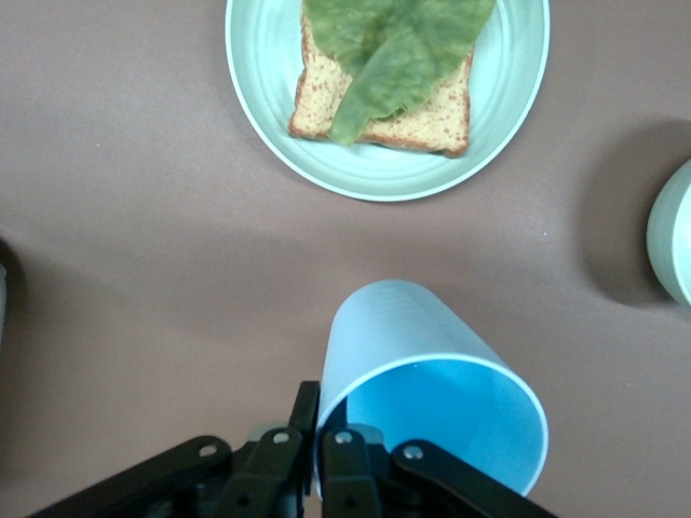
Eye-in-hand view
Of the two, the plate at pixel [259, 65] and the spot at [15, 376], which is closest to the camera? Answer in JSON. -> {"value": "plate at pixel [259, 65]"}
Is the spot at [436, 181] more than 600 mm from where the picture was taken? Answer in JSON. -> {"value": false}
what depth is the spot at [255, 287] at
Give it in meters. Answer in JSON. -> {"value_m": 0.305}
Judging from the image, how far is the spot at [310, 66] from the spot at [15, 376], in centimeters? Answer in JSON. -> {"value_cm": 31.3}
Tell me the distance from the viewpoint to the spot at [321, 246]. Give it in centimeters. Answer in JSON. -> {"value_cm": 30.1}
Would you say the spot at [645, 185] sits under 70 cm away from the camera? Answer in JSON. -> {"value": true}
